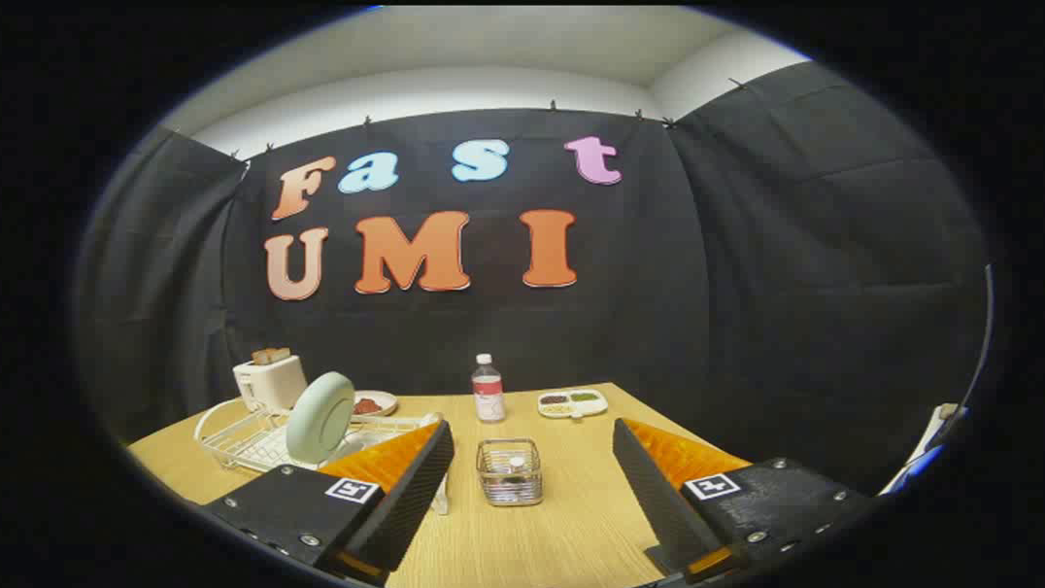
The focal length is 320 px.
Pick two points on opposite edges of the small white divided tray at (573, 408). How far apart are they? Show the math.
Actual size ≈ 16.9 cm
Edges: (537, 402), (607, 402)
Size in pixels = 607 - 537 = 70 px
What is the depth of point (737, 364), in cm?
82.1
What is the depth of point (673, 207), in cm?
90.9
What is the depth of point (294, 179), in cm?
79.0
